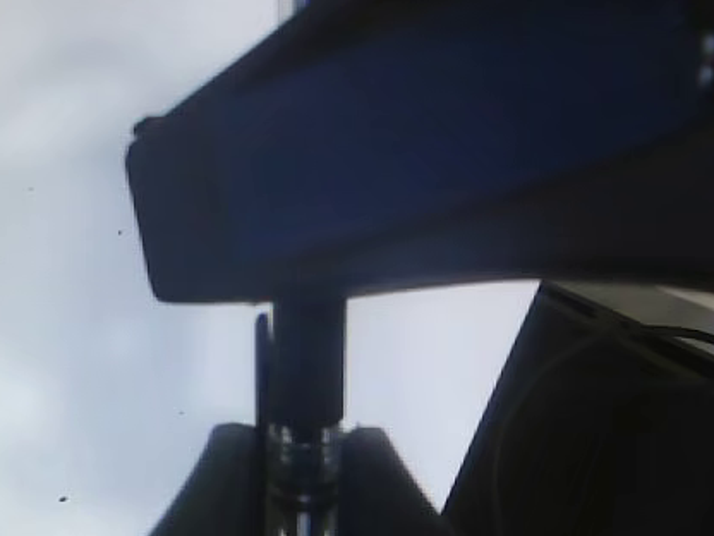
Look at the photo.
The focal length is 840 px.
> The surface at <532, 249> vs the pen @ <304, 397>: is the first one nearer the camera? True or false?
true
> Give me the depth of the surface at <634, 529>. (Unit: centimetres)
57.1 centimetres
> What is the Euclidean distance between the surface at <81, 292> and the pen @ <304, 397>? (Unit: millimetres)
224 millimetres
